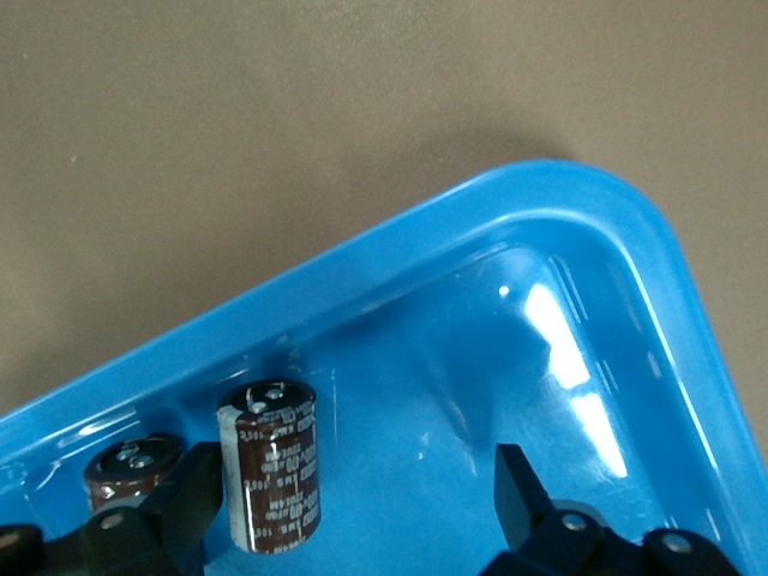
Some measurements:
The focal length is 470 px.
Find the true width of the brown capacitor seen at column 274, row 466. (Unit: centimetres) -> Just about 2.8cm.
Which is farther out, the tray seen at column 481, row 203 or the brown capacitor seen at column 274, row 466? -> The brown capacitor, I'd say.
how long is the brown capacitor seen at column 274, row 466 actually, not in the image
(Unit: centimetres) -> It measures roughly 5.2cm.
